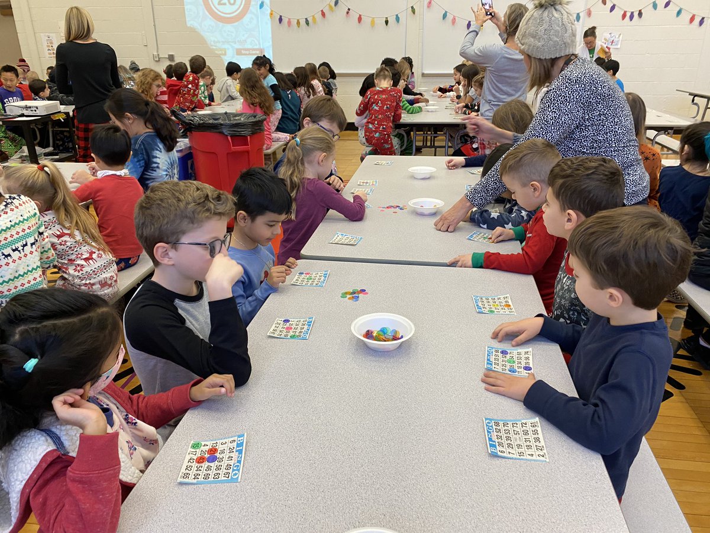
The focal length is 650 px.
<question>Not the length, the width: how wide is the boy in navy sweater located at 610,334?</question>
<answer>about 0.36m</answer>
<question>What's the overall length of the bowl of bingo chips located at 382,330?</question>
<answer>about 0.16m</answer>
<question>Next: the bowl of bingo chips located at 382,330 or the bingo card on table located at 213,461, which is closer to the camera?</question>
<answer>the bingo card on table</answer>
<question>Which of these is closer to the viewer: the black eyeglasses located at 212,244 or the red plastic trash can located at 224,157?</question>
<answer>the black eyeglasses</answer>
